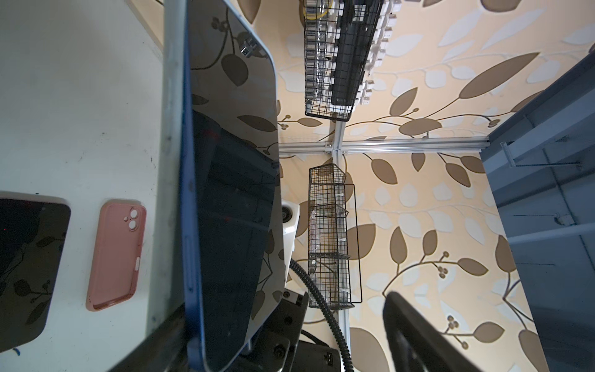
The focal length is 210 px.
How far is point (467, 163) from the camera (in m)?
0.76
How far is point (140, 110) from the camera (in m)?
0.39
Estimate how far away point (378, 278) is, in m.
0.65
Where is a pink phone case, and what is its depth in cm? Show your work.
Position in the image: (121, 230)
Edges: (93, 254), (139, 261)
Size in the image = sqrt((139 - 93)^2 + (261 - 254)^2) = 47 px
Real size ≈ 7.5 cm
Distance from the camera = focal length * real size / size in the image = 210 * 7.5 / 47 = 33.5 cm
